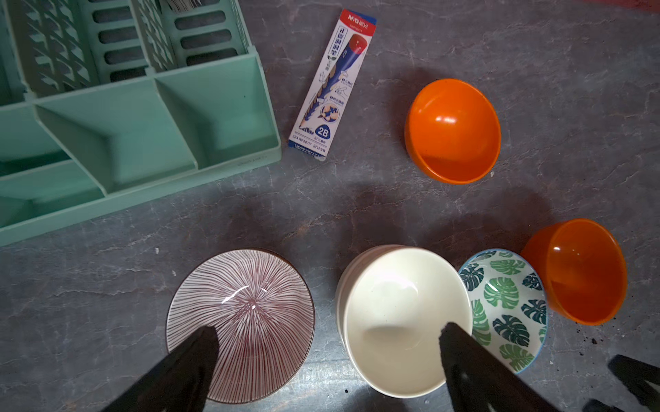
- if the hand moves 20 cm straight ahead, does it still fall short of the green organiser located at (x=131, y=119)
(yes/no)
- no
- In the left-right direction, how far is the glossy orange bowl located at (x=452, y=123) from the fingers in centimetres? Reply in plain English.
- 15.8 cm right or so.
- to reach the green organiser do the jaws go right? (yes/no)
- no
- How far away along the pointing direction is the glossy orange bowl located at (x=452, y=123) from the gripper fingertips in centimetres? Reply in plain English.
- 24.1 cm ahead.
